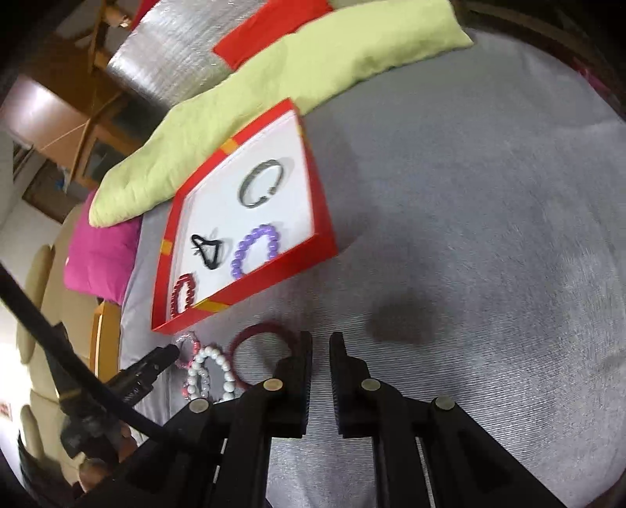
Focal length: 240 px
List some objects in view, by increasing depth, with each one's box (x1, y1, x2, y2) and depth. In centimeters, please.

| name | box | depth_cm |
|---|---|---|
| red box | [152, 99, 337, 334] | 15.9 |
| dark red bangle | [227, 322, 297, 390] | 16.9 |
| purple beaded bracelet | [231, 224, 280, 279] | 19.9 |
| white beaded bracelet | [182, 343, 235, 402] | 20.1 |
| silver bangle | [238, 159, 284, 208] | 26.0 |
| red beaded bracelet | [171, 273, 196, 318] | 27.1 |
| black hair clip | [191, 234, 223, 270] | 28.7 |

